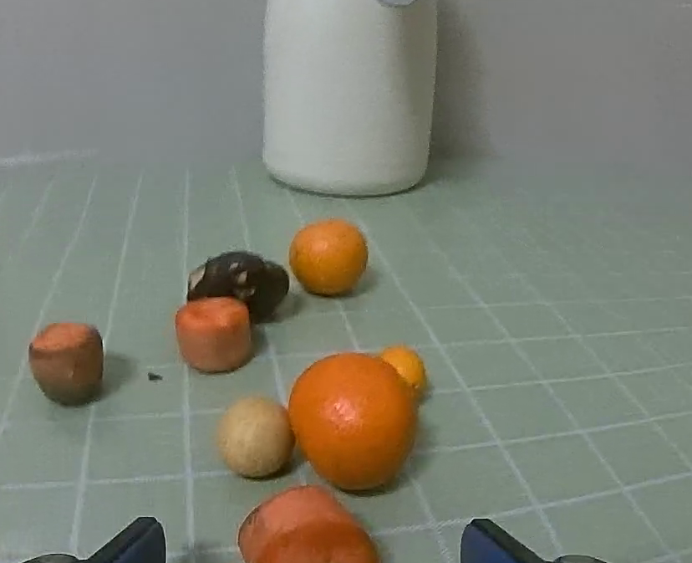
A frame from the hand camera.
- Estimate the depth separation of the surface at (605, 363) relative to the surface at (664, 557).
- Something like 10.2 centimetres.
- How far away does the surface at (26, 110) sit from the point where this was shot?
- I'd estimate 48.3 centimetres.
- Is the surface at (683, 176) further away from the camera than the surface at (256, 463)? (Y/N)
- Y
- So how far is the surface at (26, 110) from the surface at (664, 557)?
- It's about 54.8 centimetres.
- the depth at the surface at (533, 269)?
- The surface at (533, 269) sits about 35.3 centimetres away.
